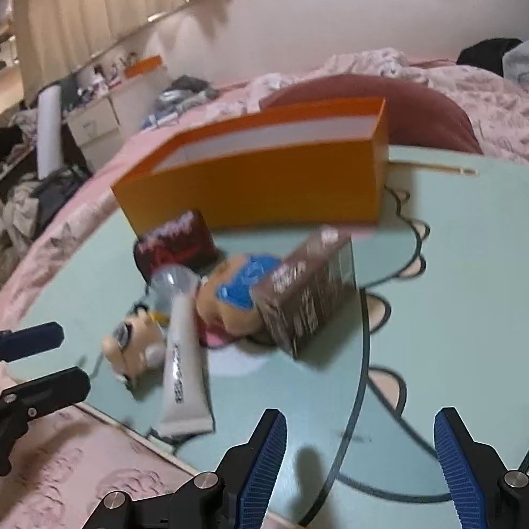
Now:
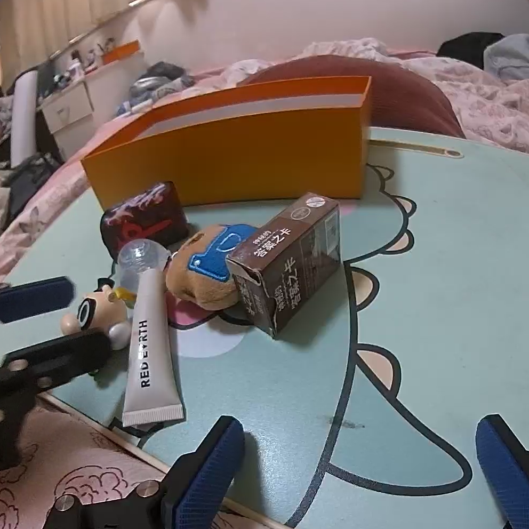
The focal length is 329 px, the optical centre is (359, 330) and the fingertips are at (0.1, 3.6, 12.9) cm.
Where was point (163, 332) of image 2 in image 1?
[195, 353]
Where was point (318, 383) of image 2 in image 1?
[332, 401]
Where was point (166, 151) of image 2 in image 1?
[190, 179]
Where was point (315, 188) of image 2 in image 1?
[334, 214]
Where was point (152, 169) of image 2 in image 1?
[179, 195]
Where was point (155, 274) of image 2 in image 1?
[187, 299]
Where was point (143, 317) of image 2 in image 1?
[177, 339]
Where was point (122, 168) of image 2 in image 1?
[150, 194]
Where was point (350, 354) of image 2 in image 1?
[361, 375]
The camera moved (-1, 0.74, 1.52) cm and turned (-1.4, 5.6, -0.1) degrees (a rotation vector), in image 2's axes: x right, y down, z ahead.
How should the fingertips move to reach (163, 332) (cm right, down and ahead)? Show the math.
Same point in image 1: (195, 353)
Lens distortion: too large to triangulate
Depth by eye: about 13.7 cm
Right of the camera: about -9.4 cm
Down from the camera: about 0.1 cm
Offset = (right, down, depth) - fingertips = (-9.4, 0.1, 13.7) - (0.1, 3.6, 12.9) = (-9.5, -3.5, 0.8) cm
If I closed now, would that point be between the fingertips? no
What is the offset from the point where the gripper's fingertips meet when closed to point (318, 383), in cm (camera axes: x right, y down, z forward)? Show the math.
Same point in image 1: (332, 401)
Lens distortion: small
Without the rotation = (332, 401) rotated by (1.4, -5.6, 0.1) degrees = (299, 393)
Disparity in x = 299 - 318 = -19 px
Pixels from centre = 299 - 359 = -60 px
Depth = (focal length * move right - pixels from centre * move ahead) / disparity = (329 * (-1) - (-60) * 1.52) / (-19) = (-329 - (-91.2)) / (-19) = -237.8 / (-19) = 12.5 cm
Right of the camera = (x - centre x) * depth / focal length = (318 - 359) * 12.5 / 329 = -1.6 cm
Down from the camera = (y - centre y) * depth / focal length = (383 - 330) * 12.5 / 329 = 2.0 cm
Offset = (right, down, depth) - fingertips = (-1.6, 2.0, 12.5) - (0.1, 3.6, 12.9) = (-1.7, -1.6, -0.4) cm
If I closed now, would that point be between the fingertips? maybe
